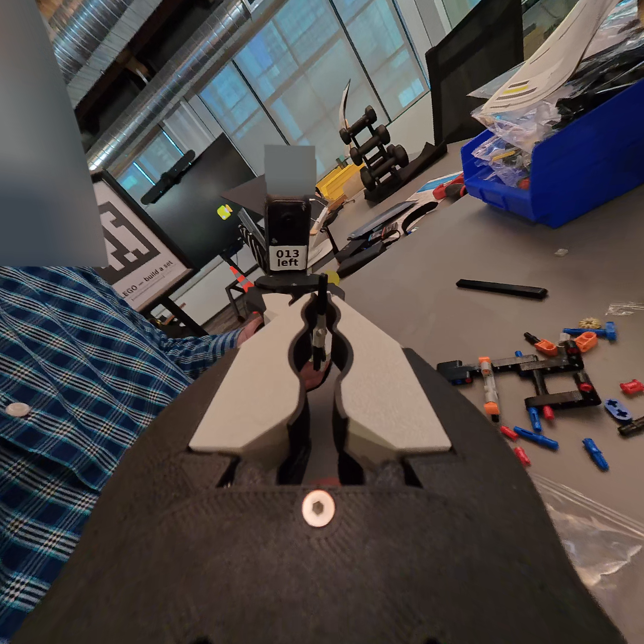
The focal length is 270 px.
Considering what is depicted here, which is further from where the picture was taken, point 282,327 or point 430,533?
point 282,327

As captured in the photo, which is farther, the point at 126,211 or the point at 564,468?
the point at 126,211

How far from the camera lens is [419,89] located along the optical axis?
14.003 ft

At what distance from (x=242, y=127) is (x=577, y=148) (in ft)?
17.15

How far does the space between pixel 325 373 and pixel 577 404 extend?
20.2 centimetres

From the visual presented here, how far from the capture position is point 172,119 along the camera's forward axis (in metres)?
3.94

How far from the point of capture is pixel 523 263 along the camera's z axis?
30.9cm

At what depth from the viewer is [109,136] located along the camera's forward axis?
3.59 metres

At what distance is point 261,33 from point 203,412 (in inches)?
222.77

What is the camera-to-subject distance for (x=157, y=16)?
114.72 inches

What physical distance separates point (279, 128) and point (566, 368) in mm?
5296

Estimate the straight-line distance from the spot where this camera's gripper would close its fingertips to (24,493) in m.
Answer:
0.22

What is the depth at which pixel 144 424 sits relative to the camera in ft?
0.82

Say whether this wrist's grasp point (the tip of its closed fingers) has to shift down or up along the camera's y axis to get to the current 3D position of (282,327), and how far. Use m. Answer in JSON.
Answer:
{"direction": "down", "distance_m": 0.017}

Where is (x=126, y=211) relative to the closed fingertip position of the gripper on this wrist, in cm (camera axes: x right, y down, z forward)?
(-47.7, -25.4, 50.6)

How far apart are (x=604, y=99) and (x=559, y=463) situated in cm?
34.1

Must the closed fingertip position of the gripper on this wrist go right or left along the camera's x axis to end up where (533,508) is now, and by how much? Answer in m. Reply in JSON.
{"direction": "right", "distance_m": 0.041}

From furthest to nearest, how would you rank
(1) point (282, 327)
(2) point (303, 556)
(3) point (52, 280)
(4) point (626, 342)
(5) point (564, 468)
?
(3) point (52, 280) > (4) point (626, 342) > (5) point (564, 468) > (1) point (282, 327) > (2) point (303, 556)

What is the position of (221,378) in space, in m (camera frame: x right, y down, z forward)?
(-0.031, 0.017, 0.082)

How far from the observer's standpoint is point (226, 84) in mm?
4058

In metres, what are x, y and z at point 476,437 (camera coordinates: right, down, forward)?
(0.038, 0.028, 0.066)

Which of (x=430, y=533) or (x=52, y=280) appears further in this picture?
(x=52, y=280)

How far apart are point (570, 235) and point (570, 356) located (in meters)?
0.19

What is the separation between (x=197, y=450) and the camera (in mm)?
63

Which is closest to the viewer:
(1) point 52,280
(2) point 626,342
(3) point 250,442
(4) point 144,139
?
(3) point 250,442

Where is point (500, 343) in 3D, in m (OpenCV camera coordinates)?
(0.165, 0.020, 0.250)

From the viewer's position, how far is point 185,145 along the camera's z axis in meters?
4.07
